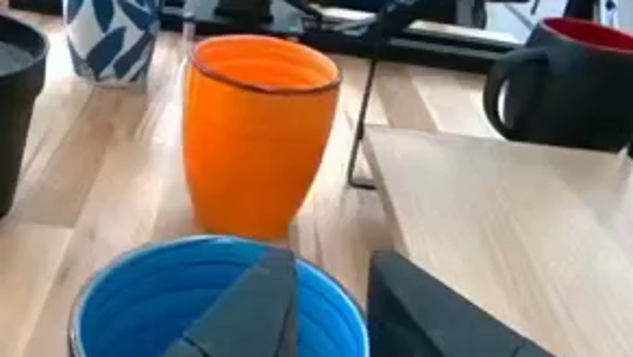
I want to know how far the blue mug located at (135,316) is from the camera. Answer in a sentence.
Relative to the camera, the blue mug located at (135,316) sits at a depth of 227 millimetres.

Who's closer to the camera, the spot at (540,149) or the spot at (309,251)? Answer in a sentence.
Comparing how far the spot at (540,149) and the spot at (309,251) are from the camera, the nearer is the spot at (309,251).

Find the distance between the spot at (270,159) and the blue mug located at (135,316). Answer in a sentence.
Measured point to point, the spot at (270,159) and the blue mug located at (135,316) are 171 millimetres apart.

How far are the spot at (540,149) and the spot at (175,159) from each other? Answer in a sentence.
In the real scene, the spot at (540,149) and the spot at (175,159) are separated by 256 millimetres, point to point.

